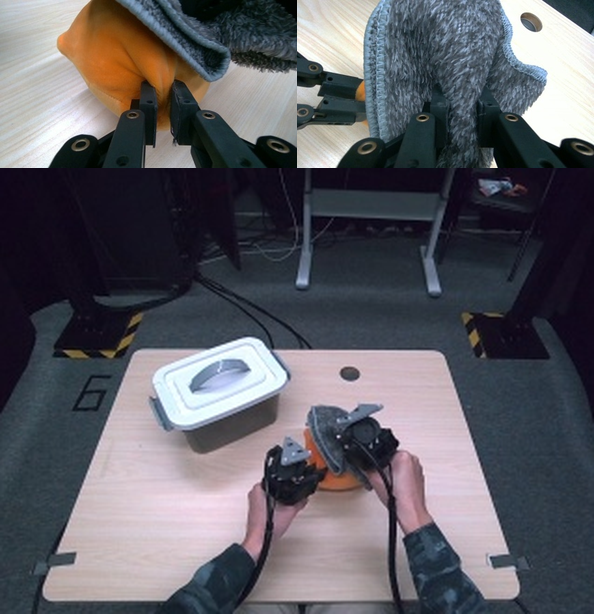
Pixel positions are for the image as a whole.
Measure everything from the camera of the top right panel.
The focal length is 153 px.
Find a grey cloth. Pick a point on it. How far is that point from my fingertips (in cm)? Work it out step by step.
Where the fingertips would meet: pixel (457, 92), depth ~ 11.2 cm
Grey cloth: pixel (443, 59), depth ~ 8.1 cm
Ahead = object depth - fingertip depth = 8.1 - 11.2 = -3.1 cm
Right of the fingertips ~ -1.0 cm
Down from the fingertips ~ -1.9 cm
Total distance = sqrt(ahead**2 + right**2 + down**2) = sqrt((-3.1)**2 + (-1.0)**2 + (-1.9)**2) = 3.8 cm
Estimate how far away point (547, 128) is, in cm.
22.8
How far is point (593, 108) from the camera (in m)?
0.26
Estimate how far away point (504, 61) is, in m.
0.10
